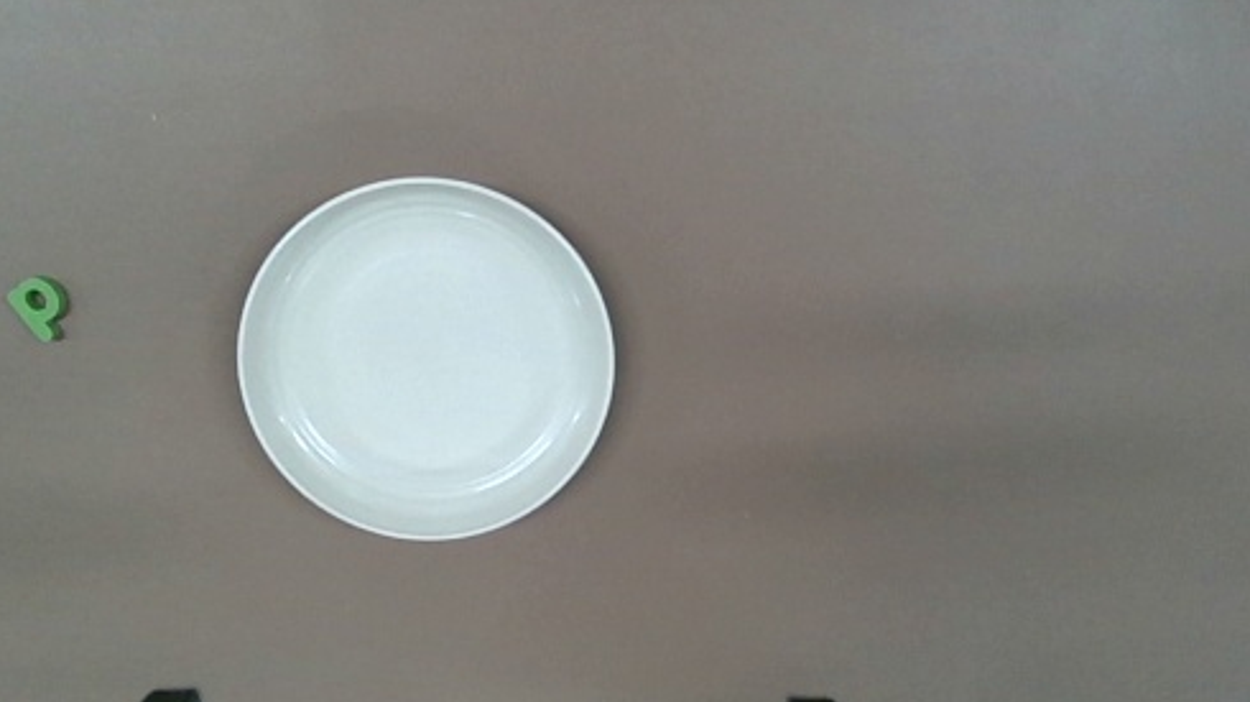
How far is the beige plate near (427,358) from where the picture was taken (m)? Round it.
0.54 m
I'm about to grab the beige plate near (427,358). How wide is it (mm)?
200 mm
